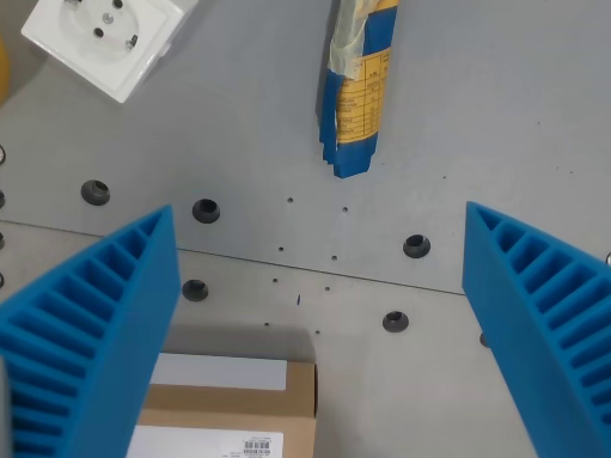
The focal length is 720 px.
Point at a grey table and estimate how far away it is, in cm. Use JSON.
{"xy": [530, 68], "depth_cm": 43.0}
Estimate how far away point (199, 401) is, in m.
0.470
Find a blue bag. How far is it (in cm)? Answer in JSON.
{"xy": [364, 56], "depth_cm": 39.3}
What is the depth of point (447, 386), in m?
0.531
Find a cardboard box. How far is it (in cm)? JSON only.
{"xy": [231, 427], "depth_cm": 46.4}
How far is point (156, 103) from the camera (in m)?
0.438
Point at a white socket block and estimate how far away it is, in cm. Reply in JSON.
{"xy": [109, 12], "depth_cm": 38.2}
